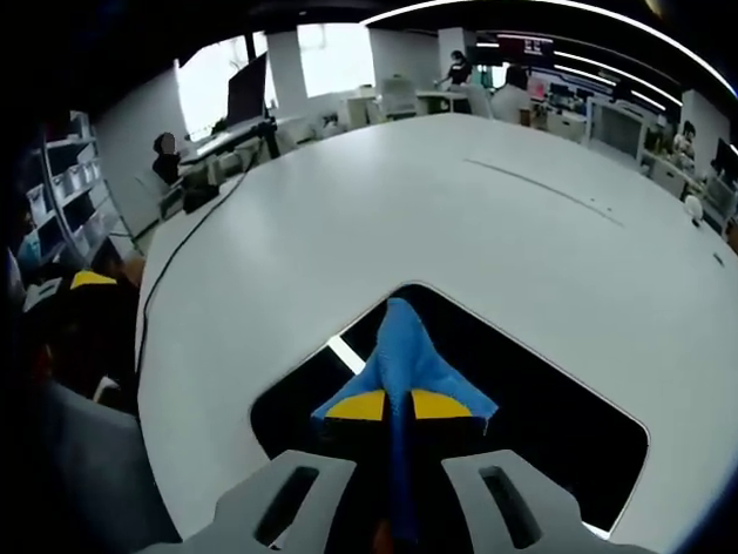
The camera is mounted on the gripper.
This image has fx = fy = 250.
Identify whichever of the point at (207, 190) and the point at (488, 175) lies farther from the camera. Answer in JSON.
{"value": "point at (207, 190)"}
Which lies at a shorter distance from the camera: the point at (336, 80) or the point at (180, 258)? Answer in JSON.
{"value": "point at (180, 258)"}
How much further from the lens than the point at (439, 188) is the point at (417, 113) (centimeters)? Answer in JSON.
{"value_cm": 244.6}
Find the depth of the point at (554, 258). Measure in centimeters. Answer in JSON.
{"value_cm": 18.6}
What's the spatial distance between the point at (554, 258) and the point at (207, 190) (centimeters)? Answer in JSON.
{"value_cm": 64.5}
